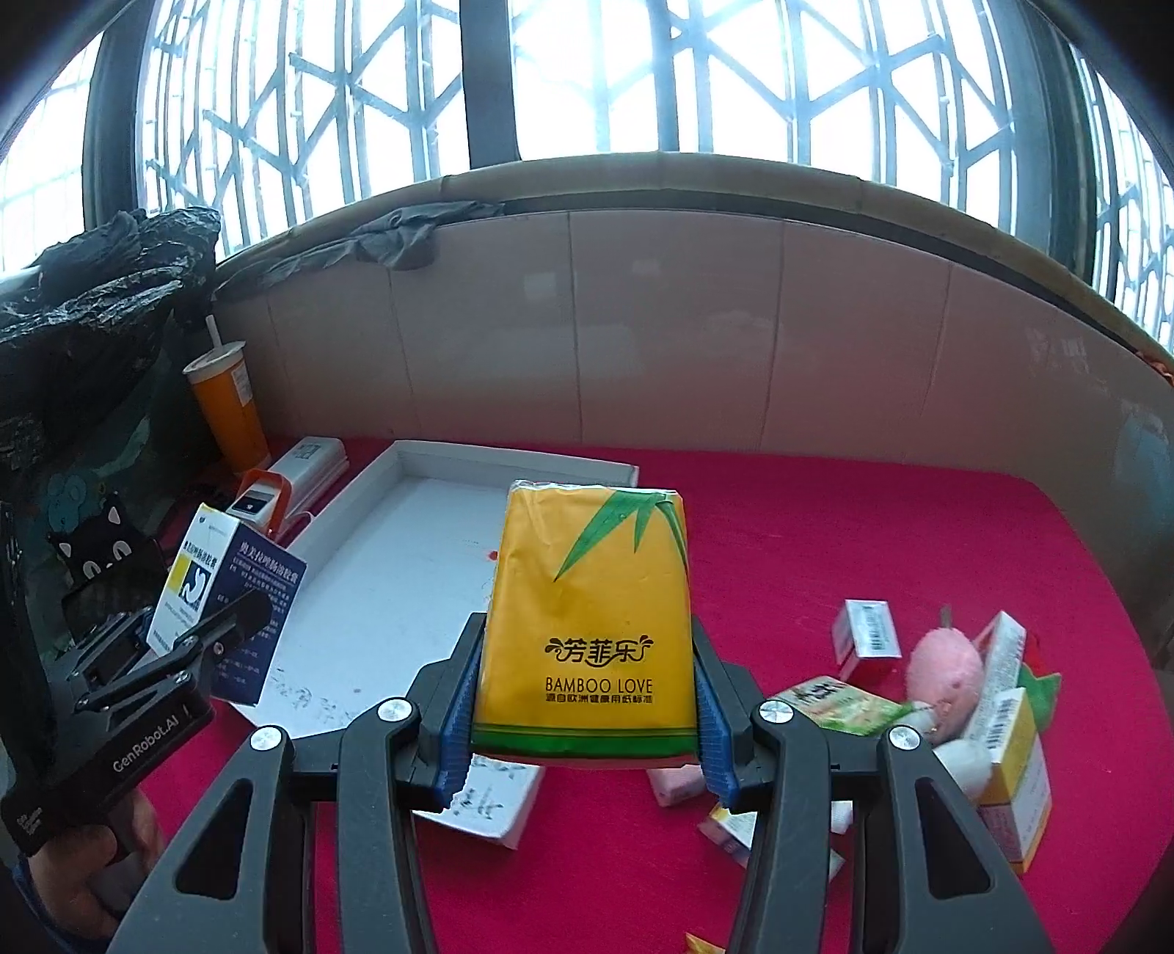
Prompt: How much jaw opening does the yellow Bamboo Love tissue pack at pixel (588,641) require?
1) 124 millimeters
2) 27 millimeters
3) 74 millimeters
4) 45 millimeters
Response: 4)

